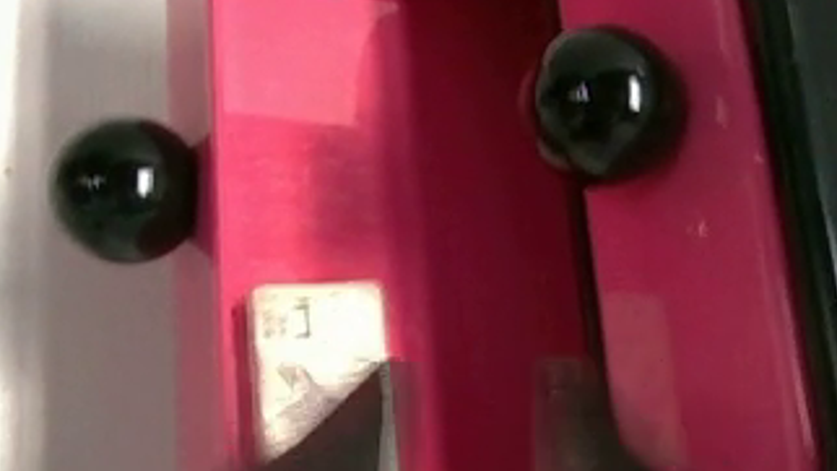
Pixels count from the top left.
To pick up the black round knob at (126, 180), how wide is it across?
My estimate is 2.6 cm.
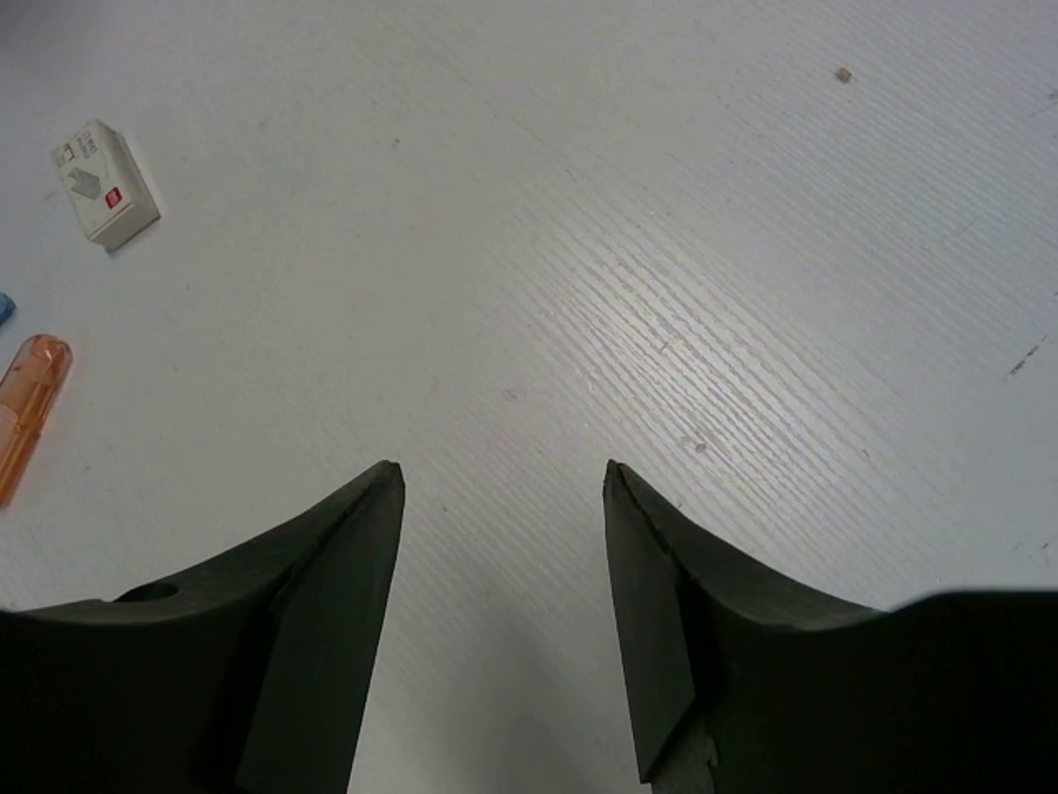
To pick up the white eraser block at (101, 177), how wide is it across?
My estimate is 3.3 cm.
